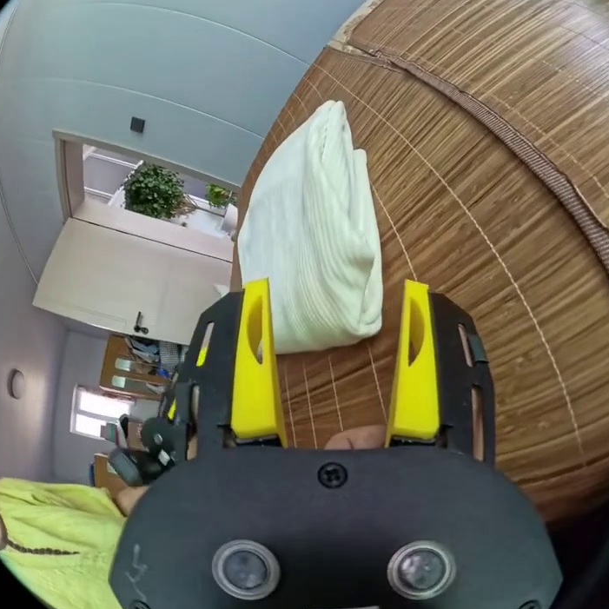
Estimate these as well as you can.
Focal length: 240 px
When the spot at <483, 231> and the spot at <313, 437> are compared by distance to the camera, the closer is the spot at <483, 231>.
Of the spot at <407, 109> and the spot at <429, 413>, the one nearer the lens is the spot at <429, 413>.
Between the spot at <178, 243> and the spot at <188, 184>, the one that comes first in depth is the spot at <178, 243>.
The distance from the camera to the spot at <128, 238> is 210.7 centimeters.
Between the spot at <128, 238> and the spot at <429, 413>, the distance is 285.6 centimeters.
